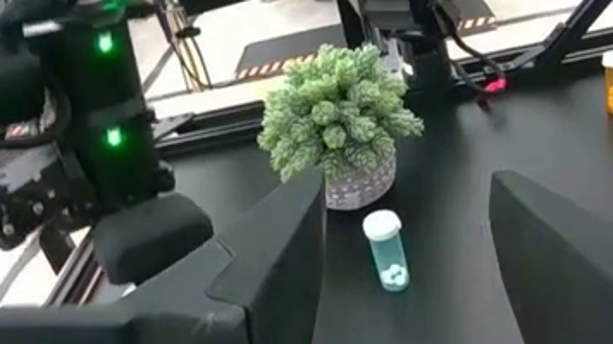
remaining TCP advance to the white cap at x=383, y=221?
roughly 281 mm
